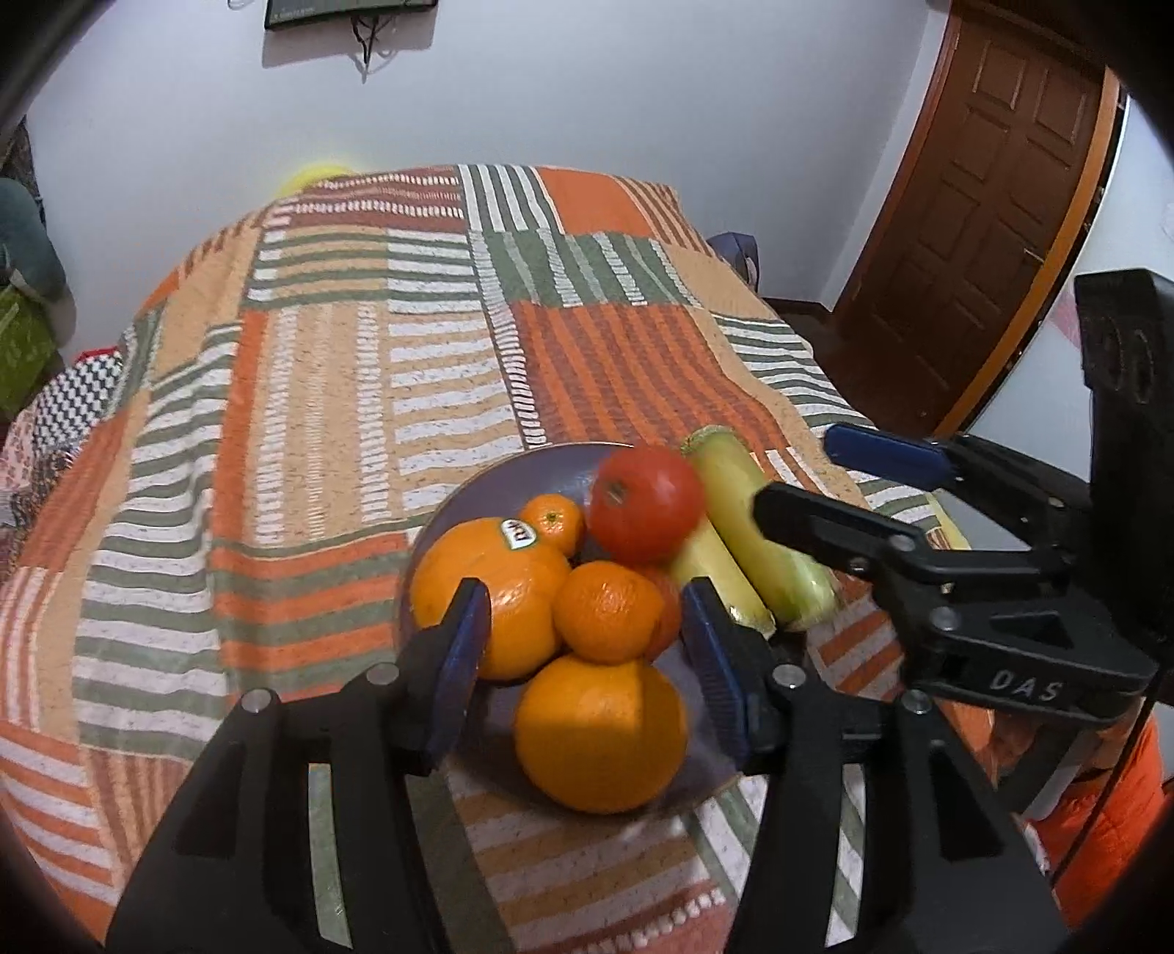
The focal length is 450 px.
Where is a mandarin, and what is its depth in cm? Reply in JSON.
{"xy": [608, 610], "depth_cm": 14.1}
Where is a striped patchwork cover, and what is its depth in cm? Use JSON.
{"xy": [330, 412], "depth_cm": 25.0}
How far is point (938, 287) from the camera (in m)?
1.34
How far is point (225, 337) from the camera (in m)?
0.23
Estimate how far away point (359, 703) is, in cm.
6.6
